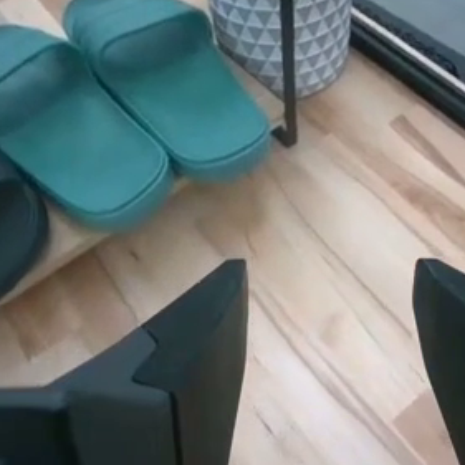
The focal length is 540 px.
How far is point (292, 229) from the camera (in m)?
0.437
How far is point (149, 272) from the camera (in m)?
0.419
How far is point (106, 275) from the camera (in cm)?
41.9
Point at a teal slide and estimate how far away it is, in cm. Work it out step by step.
Pixel: (141, 35)
Opposite edges: (127, 109), (215, 47)
Size in pixels = sqrt((215 - 127)^2 + (109 - 47)^2) = 108 px
True size: about 9.3 cm
Depth = focal length * true size / size in pixels = 540 * 9.3 / 108 = 46.5 cm
